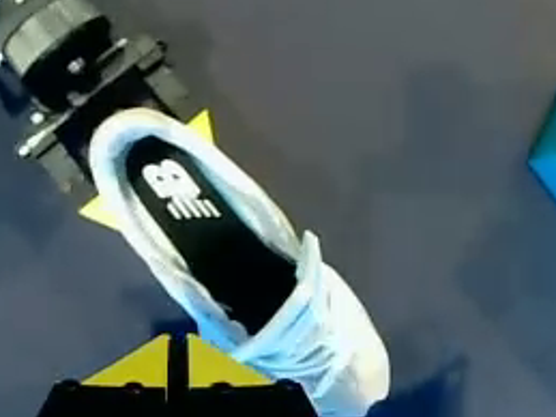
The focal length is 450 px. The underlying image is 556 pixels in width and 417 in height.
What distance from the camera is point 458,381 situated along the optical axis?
15.42 inches

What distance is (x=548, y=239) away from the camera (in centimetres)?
41.4

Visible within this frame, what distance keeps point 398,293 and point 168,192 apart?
0.709 ft

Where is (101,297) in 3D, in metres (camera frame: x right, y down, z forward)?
(-0.142, 0.076, 0.347)

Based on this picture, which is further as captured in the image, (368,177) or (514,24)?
(514,24)

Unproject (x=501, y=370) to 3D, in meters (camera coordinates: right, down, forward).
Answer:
(0.233, 0.163, 0.399)

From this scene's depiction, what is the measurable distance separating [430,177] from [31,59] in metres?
0.335

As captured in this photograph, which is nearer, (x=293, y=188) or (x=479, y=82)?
(x=293, y=188)

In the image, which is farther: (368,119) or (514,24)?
(514,24)

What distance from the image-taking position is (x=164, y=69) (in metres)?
0.317

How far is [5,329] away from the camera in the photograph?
0.332 meters

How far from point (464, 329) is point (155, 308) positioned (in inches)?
11.13

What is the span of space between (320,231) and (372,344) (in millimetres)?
107

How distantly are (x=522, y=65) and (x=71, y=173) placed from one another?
1.483 feet

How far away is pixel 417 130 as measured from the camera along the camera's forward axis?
0.396 meters

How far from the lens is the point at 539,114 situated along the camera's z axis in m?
0.421

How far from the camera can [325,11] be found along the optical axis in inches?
15.34

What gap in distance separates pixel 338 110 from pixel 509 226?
0.208 m

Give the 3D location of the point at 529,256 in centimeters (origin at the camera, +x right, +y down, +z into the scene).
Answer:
(25.9, 5.2, 40.9)

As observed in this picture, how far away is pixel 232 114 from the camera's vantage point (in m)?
0.371

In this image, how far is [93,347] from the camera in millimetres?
344
